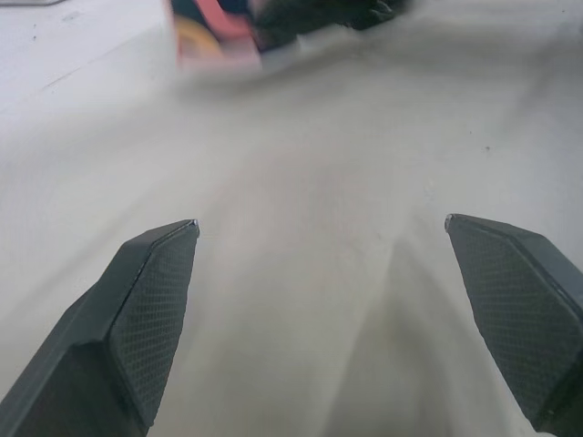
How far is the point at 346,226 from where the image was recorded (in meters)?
0.134

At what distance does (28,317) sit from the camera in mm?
116

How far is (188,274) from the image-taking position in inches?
3.70

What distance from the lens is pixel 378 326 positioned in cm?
10.6

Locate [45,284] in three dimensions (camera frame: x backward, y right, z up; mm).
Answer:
(-127, -88, -24)

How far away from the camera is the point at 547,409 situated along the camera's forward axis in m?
0.063

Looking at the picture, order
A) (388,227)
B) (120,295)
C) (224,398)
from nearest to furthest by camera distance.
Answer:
(120,295) → (224,398) → (388,227)

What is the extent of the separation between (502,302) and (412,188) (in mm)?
77

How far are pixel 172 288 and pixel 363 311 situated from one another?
5.8 cm

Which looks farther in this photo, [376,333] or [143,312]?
[376,333]

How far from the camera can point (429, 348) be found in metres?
0.100

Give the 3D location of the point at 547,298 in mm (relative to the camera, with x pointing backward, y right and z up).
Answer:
(-61, 44, -14)

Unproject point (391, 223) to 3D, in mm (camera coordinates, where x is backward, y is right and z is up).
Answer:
(-133, 37, -2)

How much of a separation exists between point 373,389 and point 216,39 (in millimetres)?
178

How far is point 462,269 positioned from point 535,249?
0.026m

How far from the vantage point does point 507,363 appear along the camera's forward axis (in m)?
0.074

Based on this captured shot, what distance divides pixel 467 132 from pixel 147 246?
0.158 meters

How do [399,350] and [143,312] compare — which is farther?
[399,350]

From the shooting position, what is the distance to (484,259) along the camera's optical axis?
83mm

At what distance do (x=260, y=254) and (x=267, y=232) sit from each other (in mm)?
11

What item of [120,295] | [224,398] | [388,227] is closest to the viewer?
[120,295]

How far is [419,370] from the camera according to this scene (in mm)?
96

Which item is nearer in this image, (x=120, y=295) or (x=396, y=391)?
(x=120, y=295)
